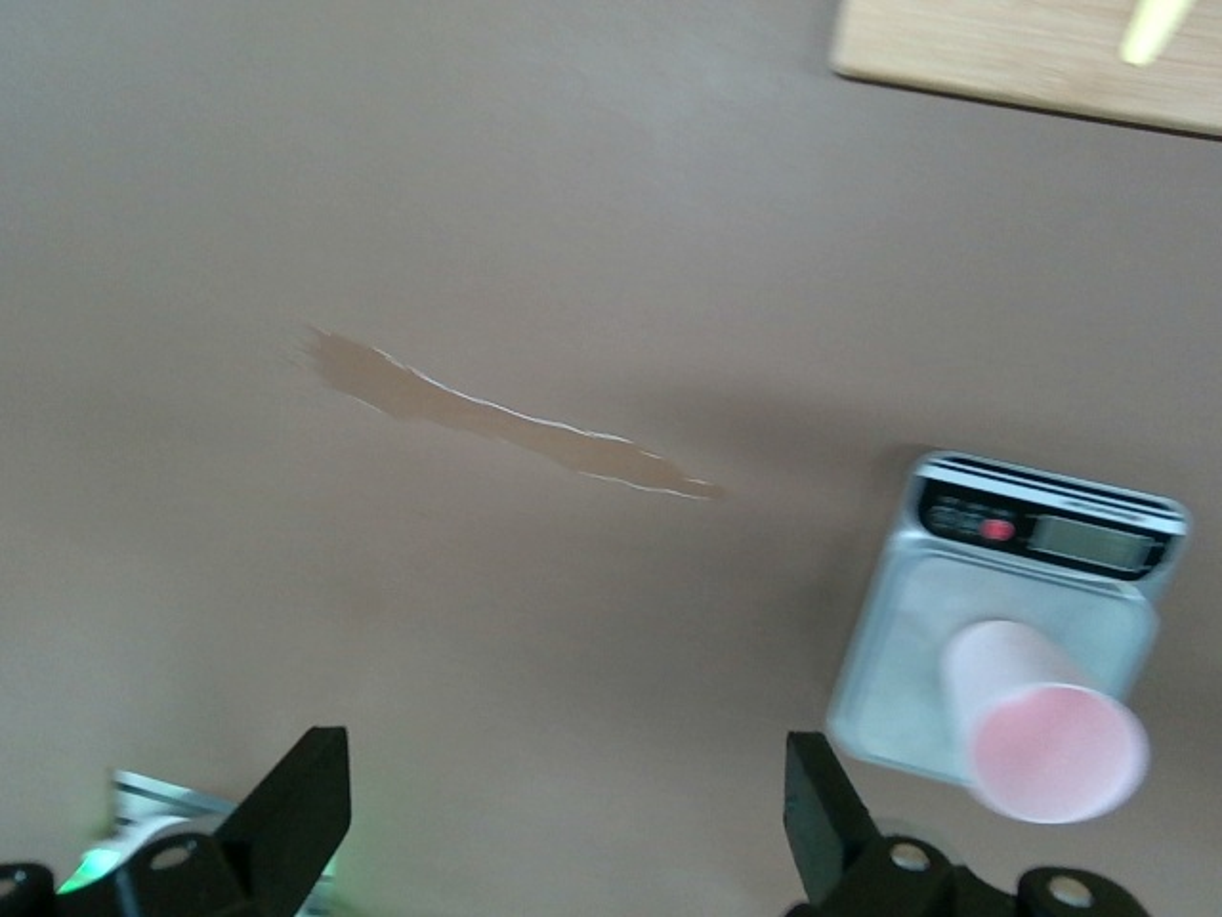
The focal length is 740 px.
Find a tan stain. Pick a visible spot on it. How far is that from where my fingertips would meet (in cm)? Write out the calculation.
Where the fingertips would meet: pixel (570, 746), depth ≈ 16.4 cm
Tan stain: pixel (506, 421), depth ≈ 46.6 cm
Ahead = object depth − fingertip depth = 46.6 − 16.4 = 30.2 cm
Right of the fingertips ≈ -5.9 cm
Down from the fingertips ≈ -9.1 cm
Total distance = √(ahead² + right² + down²) = √(30.2² + (-5.9)² + (-9.1)²) = 32.1 cm
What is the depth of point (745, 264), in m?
0.412
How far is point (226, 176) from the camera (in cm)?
45.1
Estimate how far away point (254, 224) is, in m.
0.457
